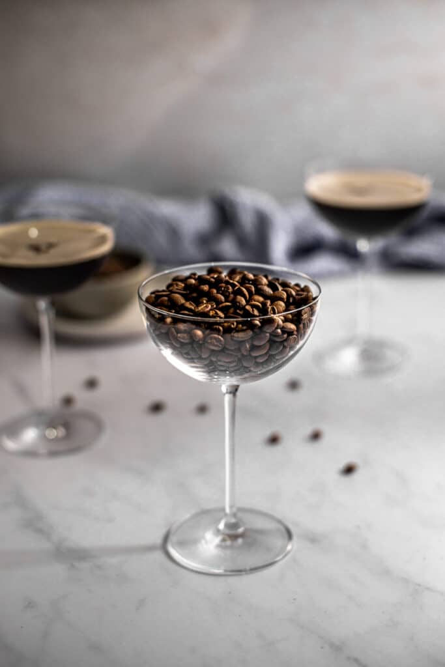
The coupe glass filled with coffee beans at pixel <229, 356> has a depth from the camera of 69.7 cm.
In the real scene, the coupe glass filled with coffee beans at pixel <229, 356> and the white saucer at pixel <93, 327> are separated by 36.5 cm, point to point.
